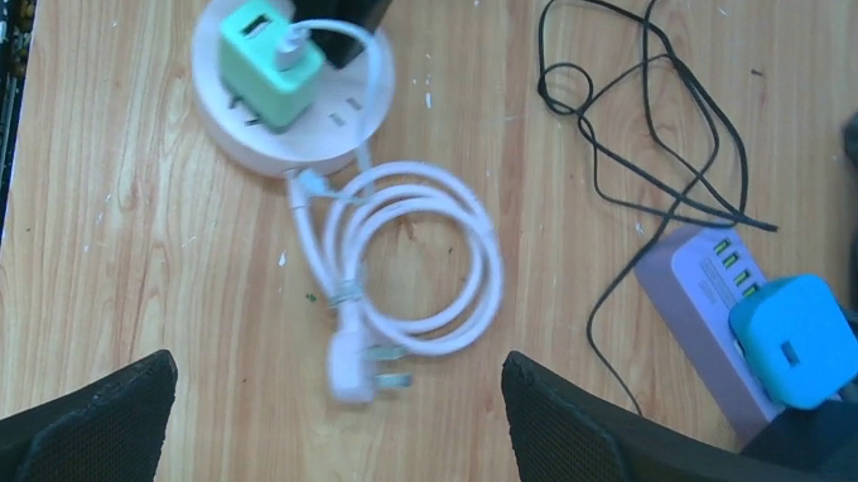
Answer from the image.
Prompt: A cursor meant for the blue plug at (793, 331) was placed on the mint-green USB charger plug at (275, 91) by mistake. Which direction, as seen in this photo, corrects it: left or right?
Response: right

Prompt: Which edge should a side-to-side scan start from, left or right, if the blue plug at (793, 331) is meant to come after the mint-green USB charger plug at (275, 91)?
Response: left

